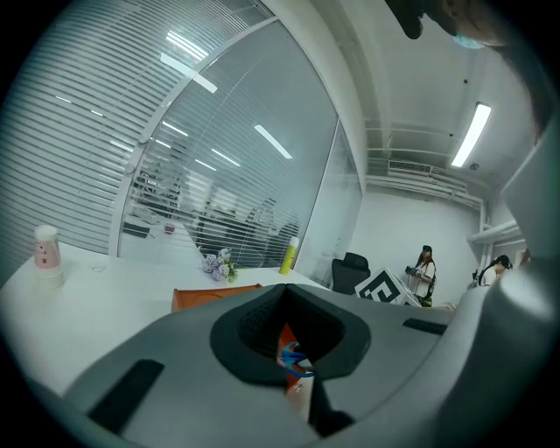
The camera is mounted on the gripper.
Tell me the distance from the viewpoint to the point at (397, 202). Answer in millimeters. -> It's about 2405 mm away.
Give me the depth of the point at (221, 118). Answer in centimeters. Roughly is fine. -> The depth is 41 cm.
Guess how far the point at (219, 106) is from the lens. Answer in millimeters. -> I'd estimate 387 mm.
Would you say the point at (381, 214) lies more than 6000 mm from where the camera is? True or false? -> False.
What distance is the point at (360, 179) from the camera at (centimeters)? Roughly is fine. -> It's roughly 222 cm from the lens.
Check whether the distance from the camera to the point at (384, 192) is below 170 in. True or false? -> True.
